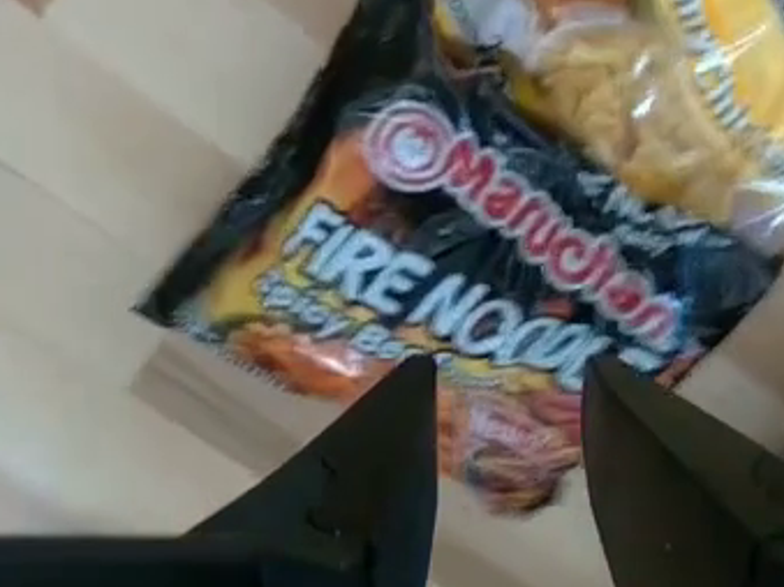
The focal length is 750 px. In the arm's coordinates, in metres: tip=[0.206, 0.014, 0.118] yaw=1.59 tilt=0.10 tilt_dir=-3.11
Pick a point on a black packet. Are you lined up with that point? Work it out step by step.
Black packet: at (456, 280)
Going straight down, the gripper lands at: (484, 250)
Offset right in the image ≈ -0.007 m
Offset up in the image ≈ -0.008 m
Image right, in the arm's axes = (cos(yaw), sin(yaw)) = (cos(1.59), sin(1.59)) = (-0.019, 1.000)
Image up, in the arm's axes = (-sin(yaw), cos(yaw)) = (-1.000, -0.019)
Move = offset right * image right + offset up * image up = -0.007 * (-0.019, 1.000) + (-0.008) * (-1.000, -0.019) = (0.008, -0.007) m
New position = tip + move = (0.206, 0.014) + (0.008, -0.007) = (0.214, 0.007) m
Length of the move = sqrt(0.008^2 + (-0.007)^2) = 0.011 m
Lined up (within 0.02 m)? 0.011 < 0.02, so yes
